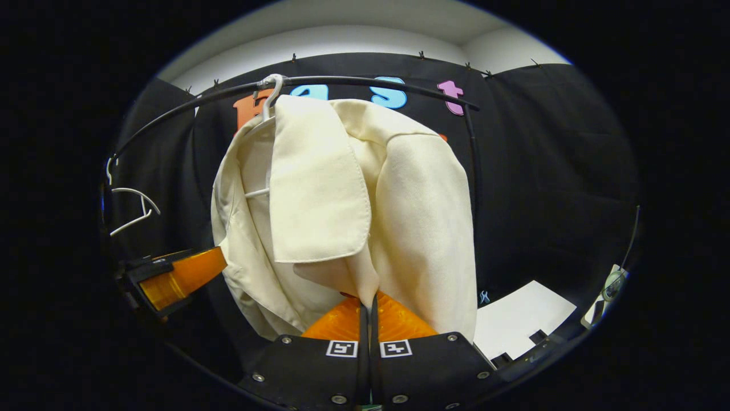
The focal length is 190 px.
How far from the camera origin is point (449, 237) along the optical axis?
0.408 feet

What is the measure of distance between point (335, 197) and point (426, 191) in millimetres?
66

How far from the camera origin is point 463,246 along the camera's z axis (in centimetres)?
13.1

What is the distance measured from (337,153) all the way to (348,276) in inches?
3.57

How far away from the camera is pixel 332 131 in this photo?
0.121 metres

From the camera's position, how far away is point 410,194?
0.130 metres

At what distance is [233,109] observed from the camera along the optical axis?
0.671 meters

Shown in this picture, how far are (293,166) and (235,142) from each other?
0.537 feet

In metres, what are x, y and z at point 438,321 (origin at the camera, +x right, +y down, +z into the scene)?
(0.058, 0.101, 0.110)

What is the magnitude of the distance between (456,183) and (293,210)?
0.131m

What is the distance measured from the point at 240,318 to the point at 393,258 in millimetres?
1185

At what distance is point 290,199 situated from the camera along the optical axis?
4.23 inches

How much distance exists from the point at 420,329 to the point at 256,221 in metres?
0.246

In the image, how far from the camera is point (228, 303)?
66.7 centimetres

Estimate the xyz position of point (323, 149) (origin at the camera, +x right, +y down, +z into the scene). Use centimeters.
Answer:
(-2.9, -4.6, 11.5)

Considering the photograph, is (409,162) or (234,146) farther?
(234,146)

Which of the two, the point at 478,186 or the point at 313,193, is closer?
the point at 313,193

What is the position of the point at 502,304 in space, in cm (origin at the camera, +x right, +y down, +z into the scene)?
(57.4, 45.3, 48.7)

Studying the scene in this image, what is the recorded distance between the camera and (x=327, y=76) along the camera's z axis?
19.9cm

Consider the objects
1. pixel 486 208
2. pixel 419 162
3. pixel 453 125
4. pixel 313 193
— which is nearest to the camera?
pixel 313 193

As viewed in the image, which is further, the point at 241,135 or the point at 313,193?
the point at 241,135

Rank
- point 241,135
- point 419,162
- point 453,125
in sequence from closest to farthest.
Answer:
1. point 419,162
2. point 241,135
3. point 453,125

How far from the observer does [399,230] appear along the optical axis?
135 mm
